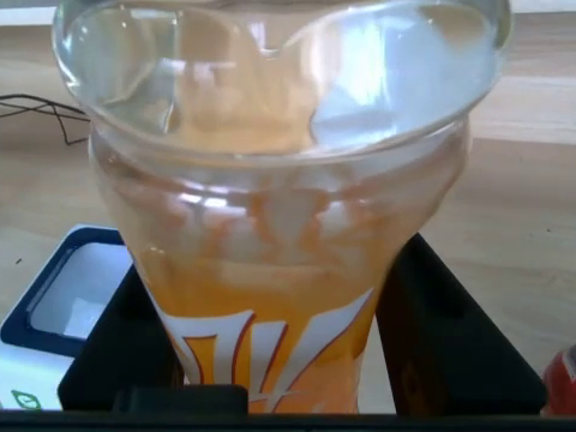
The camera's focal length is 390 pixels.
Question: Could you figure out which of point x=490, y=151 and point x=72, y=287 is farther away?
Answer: Point x=490, y=151.

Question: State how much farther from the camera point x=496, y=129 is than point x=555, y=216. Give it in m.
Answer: ~0.116 m.

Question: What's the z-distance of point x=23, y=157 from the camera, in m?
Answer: ~0.512 m.

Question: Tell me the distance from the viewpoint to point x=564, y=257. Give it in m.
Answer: ~0.331 m.

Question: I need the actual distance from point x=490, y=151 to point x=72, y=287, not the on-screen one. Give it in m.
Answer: ~0.441 m.

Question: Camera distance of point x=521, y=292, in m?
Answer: ~0.307 m.

